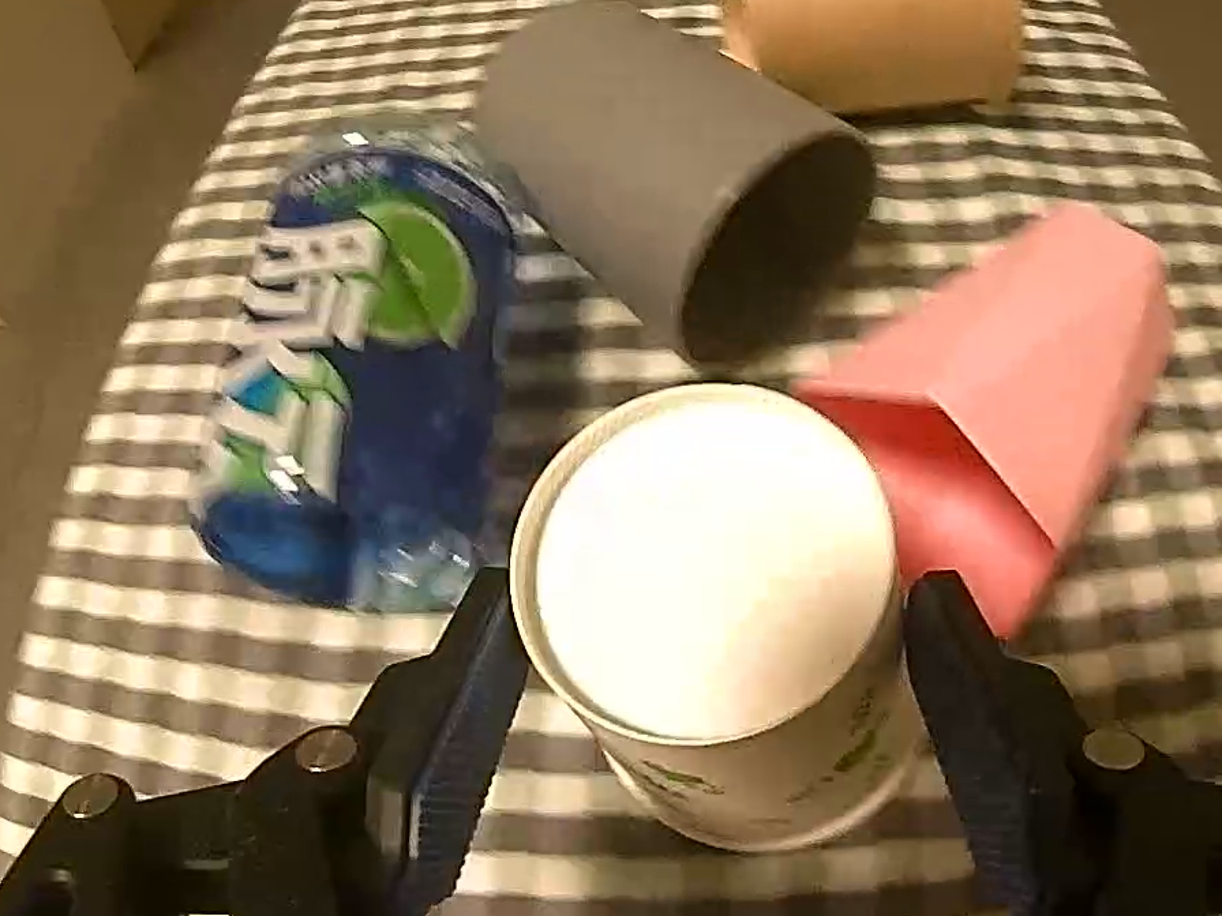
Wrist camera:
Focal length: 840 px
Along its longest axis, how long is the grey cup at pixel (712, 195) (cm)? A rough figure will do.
close to 11 cm
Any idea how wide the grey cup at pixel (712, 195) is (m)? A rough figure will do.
About 0.06 m, judging by the image.
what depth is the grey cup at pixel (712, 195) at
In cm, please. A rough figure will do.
I'd say 18 cm.
